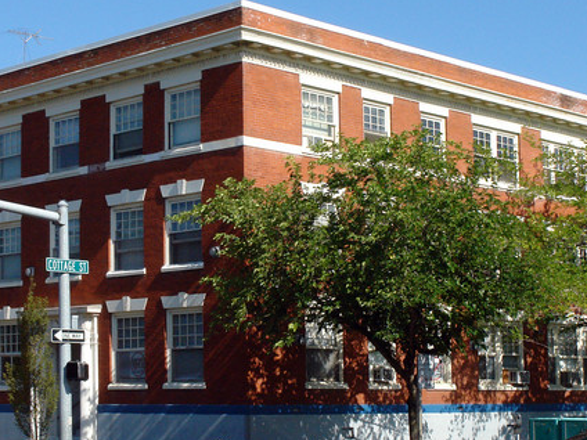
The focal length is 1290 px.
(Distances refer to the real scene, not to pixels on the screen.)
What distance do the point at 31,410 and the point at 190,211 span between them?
7381mm

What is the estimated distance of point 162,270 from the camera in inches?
1300

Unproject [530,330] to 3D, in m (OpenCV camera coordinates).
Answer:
(7.15, 3.31, 38.45)

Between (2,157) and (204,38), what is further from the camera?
(2,157)

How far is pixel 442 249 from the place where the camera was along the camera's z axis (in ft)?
88.7

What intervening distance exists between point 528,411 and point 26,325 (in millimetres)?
15136

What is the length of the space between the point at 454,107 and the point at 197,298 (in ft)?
33.2

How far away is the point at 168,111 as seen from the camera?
110 feet

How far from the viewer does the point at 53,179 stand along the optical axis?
119ft

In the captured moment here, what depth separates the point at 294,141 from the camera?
3266cm

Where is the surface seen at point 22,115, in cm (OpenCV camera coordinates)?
(-783, -302, 3758)

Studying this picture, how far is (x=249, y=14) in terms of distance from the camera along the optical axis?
31.7 metres

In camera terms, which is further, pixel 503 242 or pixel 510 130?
pixel 510 130

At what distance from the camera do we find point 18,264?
123 ft

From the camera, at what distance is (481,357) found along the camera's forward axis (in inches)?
1465

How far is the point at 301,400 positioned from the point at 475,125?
10738 mm

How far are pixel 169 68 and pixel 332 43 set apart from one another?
4.30 meters

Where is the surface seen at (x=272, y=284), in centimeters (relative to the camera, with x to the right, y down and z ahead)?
(-45, 138, 2747)

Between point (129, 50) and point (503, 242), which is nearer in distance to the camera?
point (503, 242)

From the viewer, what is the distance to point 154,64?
33.4m

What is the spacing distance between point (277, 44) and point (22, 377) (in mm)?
10631
